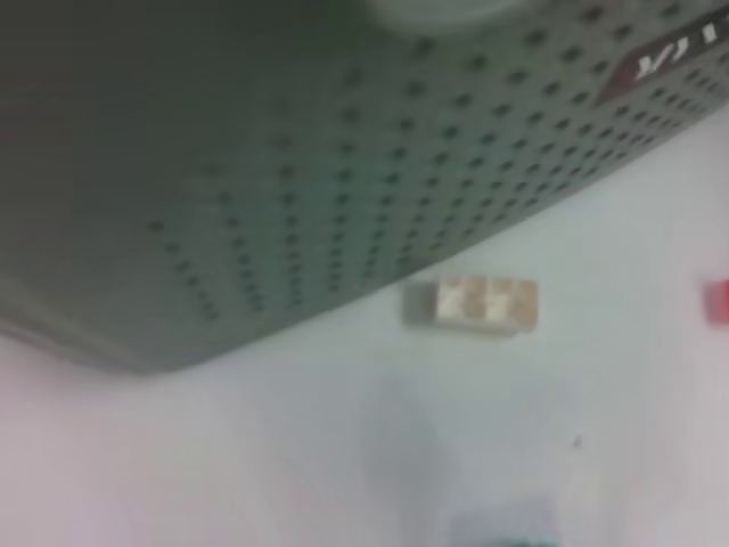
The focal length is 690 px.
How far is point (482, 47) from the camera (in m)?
0.097
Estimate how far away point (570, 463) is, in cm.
21.7
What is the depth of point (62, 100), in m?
0.070
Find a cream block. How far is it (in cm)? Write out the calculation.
Position in the image: (469, 307)
Edges: (436, 304), (538, 308)
Size in the image = sqrt((538 - 436)**2 + (308 - 304)**2) = 102 px
True size ~ 3.2 cm
Distance = focal length * true size / size in the image = 690 * 3.2 / 102 = 21.6 cm
